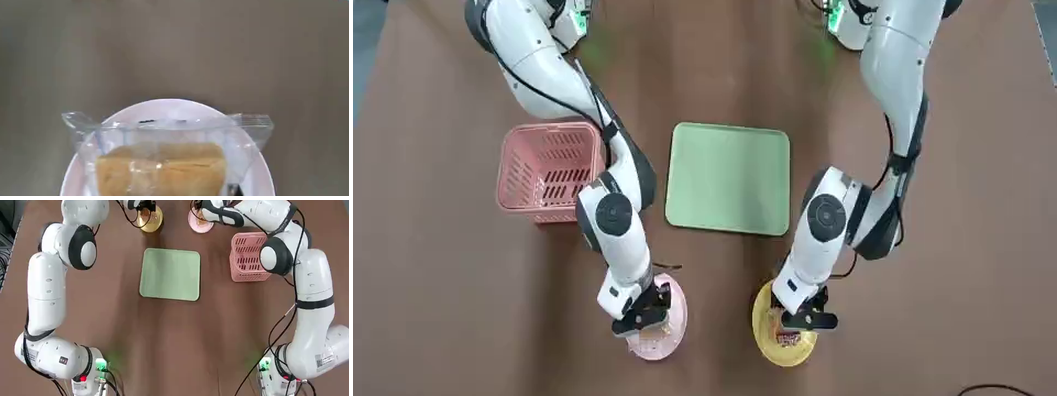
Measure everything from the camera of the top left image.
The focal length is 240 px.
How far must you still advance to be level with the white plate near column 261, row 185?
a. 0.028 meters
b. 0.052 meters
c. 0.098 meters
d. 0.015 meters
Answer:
b
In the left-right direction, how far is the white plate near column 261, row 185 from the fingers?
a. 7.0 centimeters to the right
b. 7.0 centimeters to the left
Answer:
a
